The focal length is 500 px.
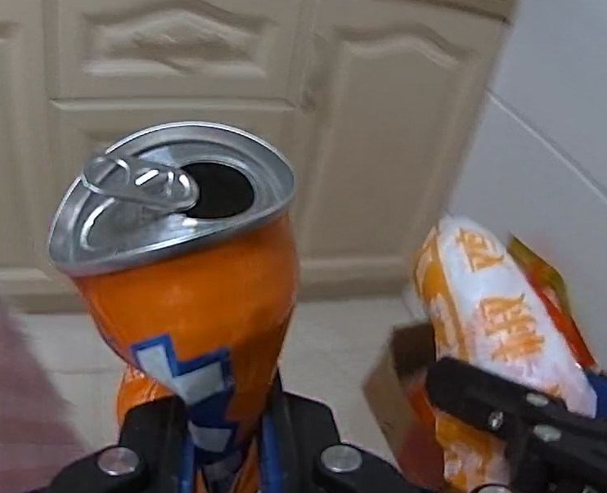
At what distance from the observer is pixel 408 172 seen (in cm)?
105.1

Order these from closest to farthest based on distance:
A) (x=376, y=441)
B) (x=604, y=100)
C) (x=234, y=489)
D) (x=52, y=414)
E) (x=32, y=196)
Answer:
(x=234, y=489) < (x=52, y=414) < (x=604, y=100) < (x=32, y=196) < (x=376, y=441)

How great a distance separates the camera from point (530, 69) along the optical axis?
84.1cm

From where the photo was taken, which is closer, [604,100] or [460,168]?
[604,100]

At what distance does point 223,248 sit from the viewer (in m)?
0.082

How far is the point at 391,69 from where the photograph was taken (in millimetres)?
873

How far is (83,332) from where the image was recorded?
1.035 metres

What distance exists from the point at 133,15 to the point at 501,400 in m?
0.742

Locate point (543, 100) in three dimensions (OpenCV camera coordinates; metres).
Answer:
(0.448, -0.258, 0.823)

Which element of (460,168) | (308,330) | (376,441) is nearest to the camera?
(376,441)

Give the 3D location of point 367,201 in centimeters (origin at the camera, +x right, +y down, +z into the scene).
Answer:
(13.9, -9.5, 107.4)

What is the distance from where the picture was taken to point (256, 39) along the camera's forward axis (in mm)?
768

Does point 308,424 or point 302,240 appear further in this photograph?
point 302,240

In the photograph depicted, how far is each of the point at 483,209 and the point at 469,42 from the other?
0.343 metres

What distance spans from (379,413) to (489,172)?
541 millimetres

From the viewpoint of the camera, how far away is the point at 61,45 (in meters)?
0.669

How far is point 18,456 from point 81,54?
684mm

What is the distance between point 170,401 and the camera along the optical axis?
0.302 feet

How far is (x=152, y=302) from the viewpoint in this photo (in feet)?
0.262

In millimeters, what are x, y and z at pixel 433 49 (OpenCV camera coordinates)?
(251, -361, 869)

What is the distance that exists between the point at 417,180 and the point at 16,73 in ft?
2.679

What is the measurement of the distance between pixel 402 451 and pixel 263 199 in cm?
95.7

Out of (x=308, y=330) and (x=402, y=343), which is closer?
(x=402, y=343)
